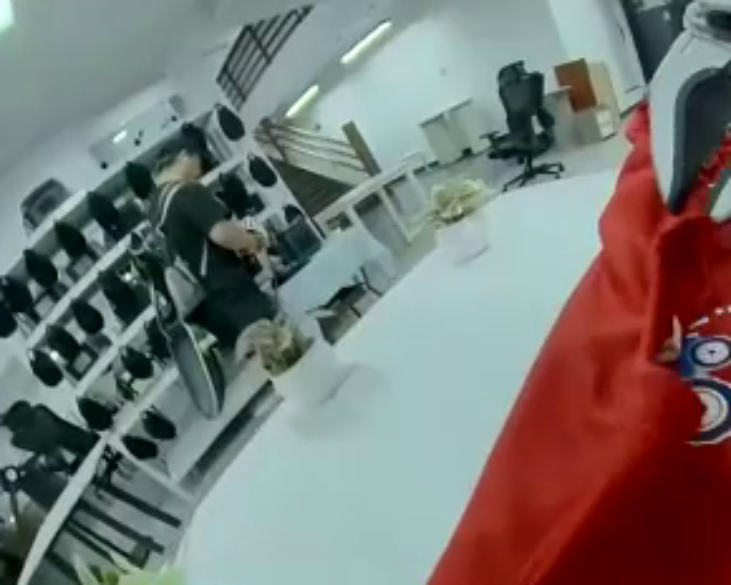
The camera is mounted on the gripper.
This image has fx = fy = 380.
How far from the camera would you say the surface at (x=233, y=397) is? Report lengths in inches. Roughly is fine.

117in.

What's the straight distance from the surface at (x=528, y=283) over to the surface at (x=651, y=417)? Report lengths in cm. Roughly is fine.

22cm.

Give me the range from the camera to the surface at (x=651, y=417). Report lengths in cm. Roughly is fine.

10cm.

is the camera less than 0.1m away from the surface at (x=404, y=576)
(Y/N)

N.

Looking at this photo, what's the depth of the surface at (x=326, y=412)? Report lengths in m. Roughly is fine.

0.33m.

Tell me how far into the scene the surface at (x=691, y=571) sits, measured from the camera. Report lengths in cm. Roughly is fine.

6cm.

